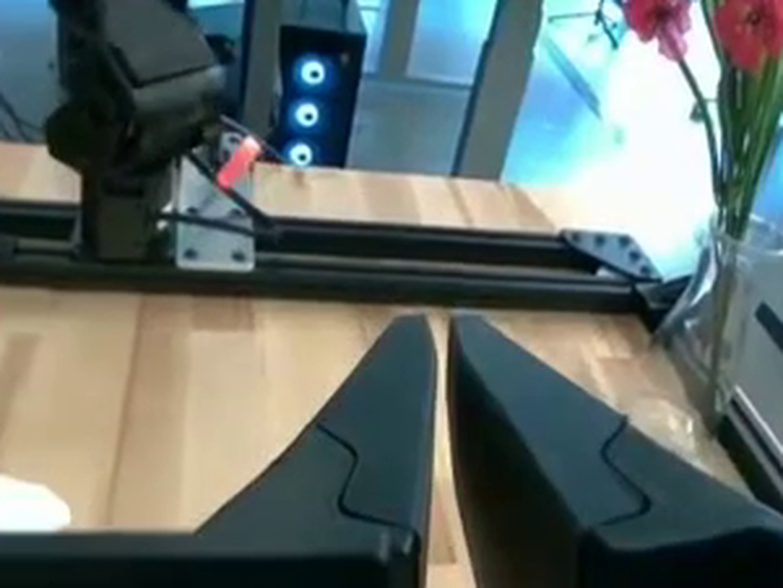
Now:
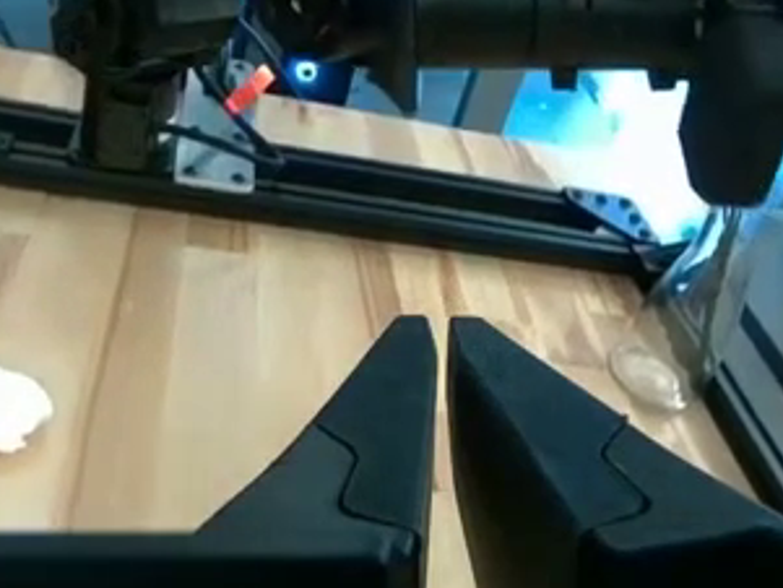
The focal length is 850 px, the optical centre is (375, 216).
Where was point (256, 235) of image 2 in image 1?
[260, 312]
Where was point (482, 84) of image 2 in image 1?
[481, 112]
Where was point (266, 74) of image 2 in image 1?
[254, 145]
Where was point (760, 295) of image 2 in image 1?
[780, 294]
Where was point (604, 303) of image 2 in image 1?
[611, 346]
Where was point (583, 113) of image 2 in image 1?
[587, 128]
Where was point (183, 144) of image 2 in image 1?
[181, 229]
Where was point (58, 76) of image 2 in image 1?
[57, 172]
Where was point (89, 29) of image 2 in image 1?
[85, 129]
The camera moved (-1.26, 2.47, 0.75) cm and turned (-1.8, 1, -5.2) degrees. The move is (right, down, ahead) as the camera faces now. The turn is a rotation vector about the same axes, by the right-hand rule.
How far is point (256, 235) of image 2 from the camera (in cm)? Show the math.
Match in image 1: (260, 312)
Lens distortion: small
Without the rotation = (260, 312) rotated by (1.8, -1, 5.2) degrees = (238, 274)
Shift in y = 274 - 235 = 39 px
Pixels from centre = 274 - 216 = 58 px
Depth = (focal length * move down - pixels from centre * move ahead) / shift = (850 * 2.47 - 58 * 0.75) / 39 = (2099.5 - 43.5) / 39 = 2056 / 39 = 52.7 cm
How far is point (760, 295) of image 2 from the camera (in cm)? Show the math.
Match in image 1: (780, 294)
Lens distortion: small
Without the rotation = (780, 294) rotated by (1.8, -1, 5.2) degrees = (753, 302)
Shift in x = 753 - 760 = -7 px, too small to triangulate
Depth by eye: about 231.7 cm
